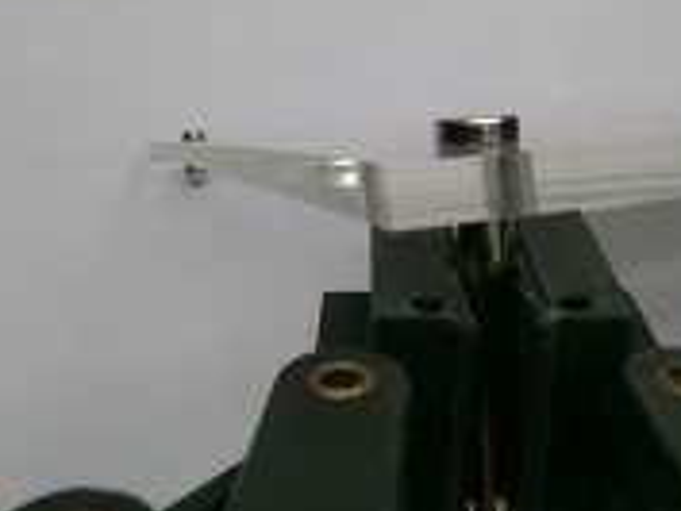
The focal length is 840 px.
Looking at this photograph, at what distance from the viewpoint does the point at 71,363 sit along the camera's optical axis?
22.2 centimetres

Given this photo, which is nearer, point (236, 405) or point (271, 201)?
point (236, 405)

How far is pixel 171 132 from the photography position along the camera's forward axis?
0.309m

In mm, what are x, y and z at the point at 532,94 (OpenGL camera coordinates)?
(83, 70, -353)

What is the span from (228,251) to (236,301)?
22mm

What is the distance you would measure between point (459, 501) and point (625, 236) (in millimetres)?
217

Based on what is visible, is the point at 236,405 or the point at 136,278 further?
the point at 136,278

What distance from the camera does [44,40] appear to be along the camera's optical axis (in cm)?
35.6

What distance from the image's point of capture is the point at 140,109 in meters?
0.319

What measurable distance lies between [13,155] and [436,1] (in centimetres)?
22.7

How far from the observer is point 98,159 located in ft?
0.959

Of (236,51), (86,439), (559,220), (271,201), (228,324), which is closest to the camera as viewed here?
(559,220)

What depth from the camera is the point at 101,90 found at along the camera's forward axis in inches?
12.86

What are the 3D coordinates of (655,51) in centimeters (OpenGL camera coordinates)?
(15.4, 9.9, -39.4)

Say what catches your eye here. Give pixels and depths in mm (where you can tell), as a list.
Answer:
- thin metal pin [494, 509]: 90 mm
- round metal cap [475, 136]

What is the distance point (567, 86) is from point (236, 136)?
0.151m

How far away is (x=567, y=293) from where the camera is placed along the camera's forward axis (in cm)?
8.0

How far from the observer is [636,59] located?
387 millimetres
